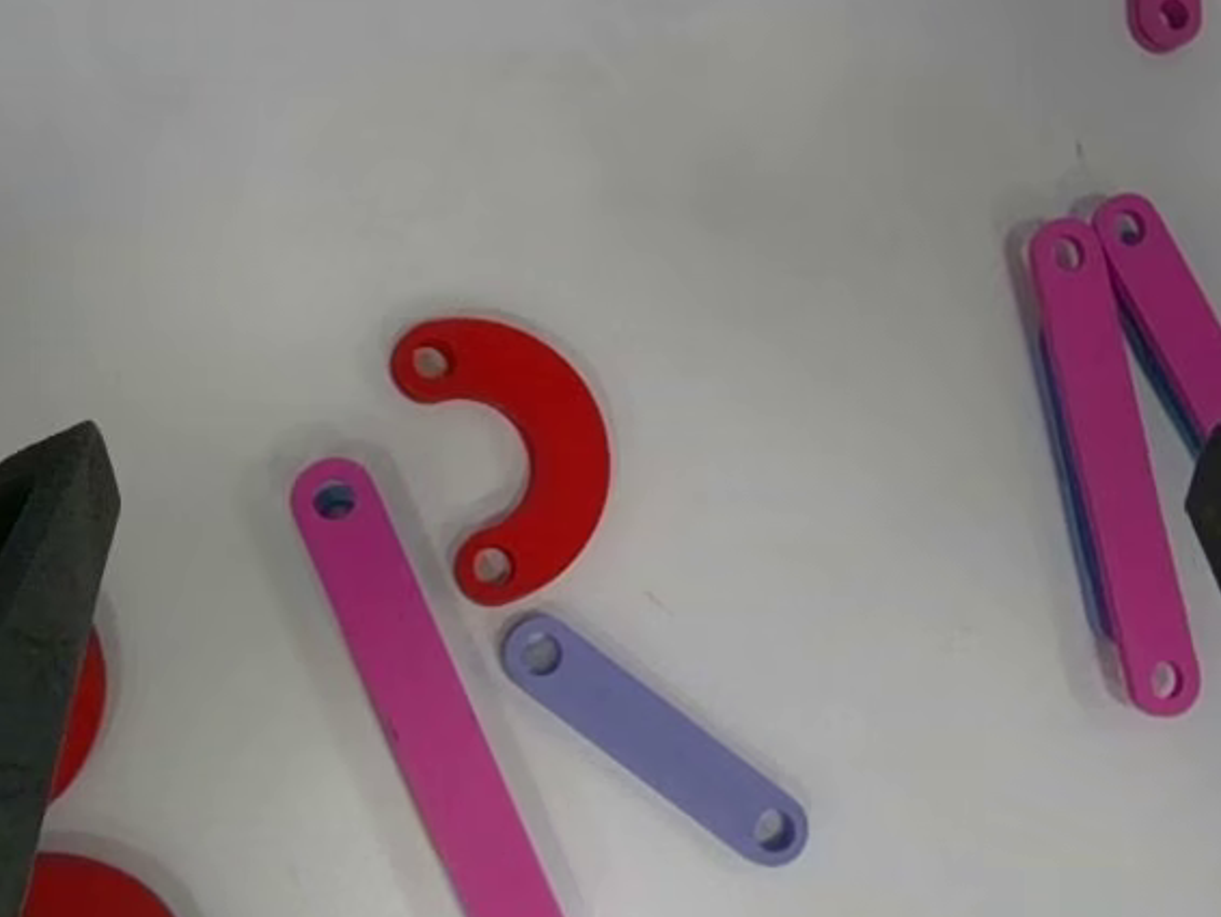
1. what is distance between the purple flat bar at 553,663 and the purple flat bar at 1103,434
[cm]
about 15.4 cm
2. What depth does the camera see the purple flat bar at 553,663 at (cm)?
about 33.1 cm
